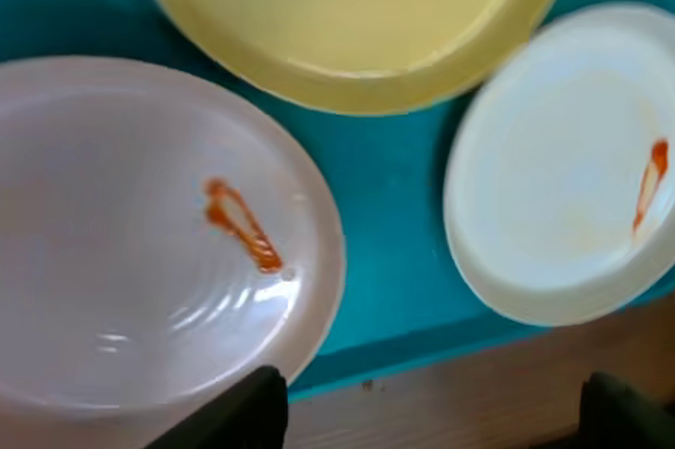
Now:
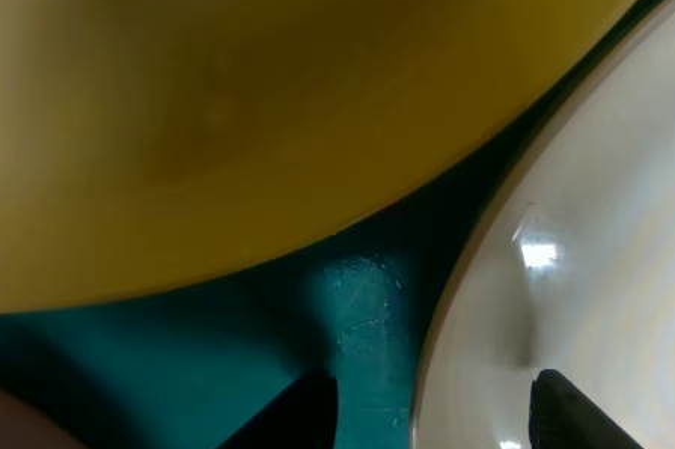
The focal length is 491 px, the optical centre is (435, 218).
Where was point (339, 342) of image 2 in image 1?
[414, 164]
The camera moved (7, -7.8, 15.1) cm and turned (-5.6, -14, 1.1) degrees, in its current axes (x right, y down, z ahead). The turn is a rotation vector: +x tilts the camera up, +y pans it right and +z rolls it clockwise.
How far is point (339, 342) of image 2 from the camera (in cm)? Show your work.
Same point in image 1: (414, 164)
Lens distortion: small
With the camera's turn undone = (414, 164) rotated by (5.6, 14, -1.1) degrees = (535, 112)
Parallax in y = 112 - 342 = -230 px
Pixels from centre = 112 - 218 = -106 px
Depth = (focal length · move down - pixels from centre · move ahead) / parallax = (491 · (-7.8) - (-106) · 15.1) / (-230) = (-3829.8 - (-1600.6)) / (-230) = -2229.2 / (-230) = 9.7 cm
